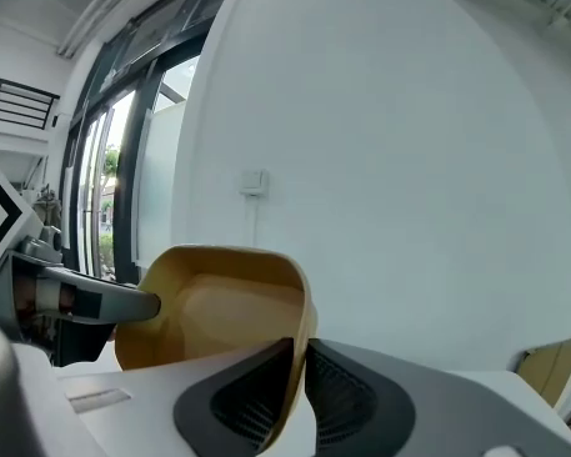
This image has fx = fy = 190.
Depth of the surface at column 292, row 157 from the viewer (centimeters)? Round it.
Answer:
58 cm
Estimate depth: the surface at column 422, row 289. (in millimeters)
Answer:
446 mm
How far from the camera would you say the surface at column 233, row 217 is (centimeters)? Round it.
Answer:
64 cm
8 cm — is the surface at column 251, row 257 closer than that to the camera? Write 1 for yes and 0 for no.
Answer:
0
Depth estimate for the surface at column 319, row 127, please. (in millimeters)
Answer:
555 mm
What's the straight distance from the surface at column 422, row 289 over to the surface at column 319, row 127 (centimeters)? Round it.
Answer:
58 cm
